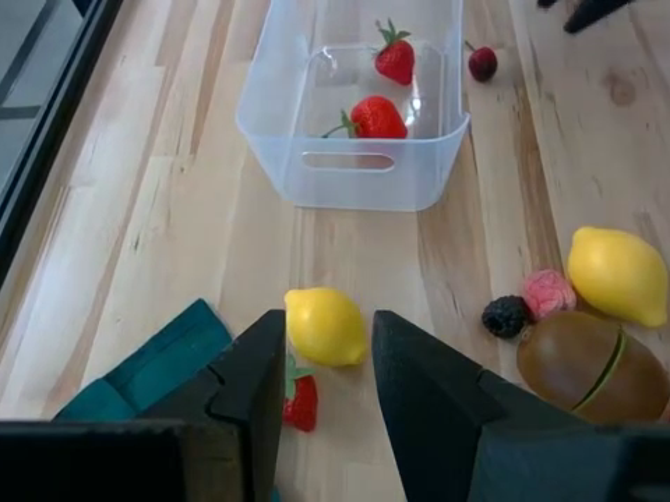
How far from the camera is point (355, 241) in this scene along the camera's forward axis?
12.61 inches

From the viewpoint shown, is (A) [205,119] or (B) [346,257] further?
(A) [205,119]

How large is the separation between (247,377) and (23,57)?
256.6 centimetres

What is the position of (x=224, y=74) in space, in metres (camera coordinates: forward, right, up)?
(0.418, -0.105, 0.166)

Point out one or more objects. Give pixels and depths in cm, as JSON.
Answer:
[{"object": "green cloth", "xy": [147, 370], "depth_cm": 28.6}, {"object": "small lemon", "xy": [325, 325], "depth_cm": 26.0}, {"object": "bigger lemon", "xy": [619, 275], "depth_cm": 25.6}]

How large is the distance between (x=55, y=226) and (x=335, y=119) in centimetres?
24.9

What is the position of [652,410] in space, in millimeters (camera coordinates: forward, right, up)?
(225, 150, -76)

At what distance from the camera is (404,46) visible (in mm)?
379

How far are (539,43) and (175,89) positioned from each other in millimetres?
322

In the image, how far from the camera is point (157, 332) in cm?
30.3

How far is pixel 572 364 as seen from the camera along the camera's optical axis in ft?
0.755

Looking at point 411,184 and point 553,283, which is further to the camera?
point 411,184

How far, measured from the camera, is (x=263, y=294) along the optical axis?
308mm

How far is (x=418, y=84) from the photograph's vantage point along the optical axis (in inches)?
15.08

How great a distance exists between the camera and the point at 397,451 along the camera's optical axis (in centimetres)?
9.0

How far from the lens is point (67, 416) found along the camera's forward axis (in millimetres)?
271

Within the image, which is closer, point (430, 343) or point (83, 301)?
point (430, 343)

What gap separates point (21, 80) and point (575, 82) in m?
2.306
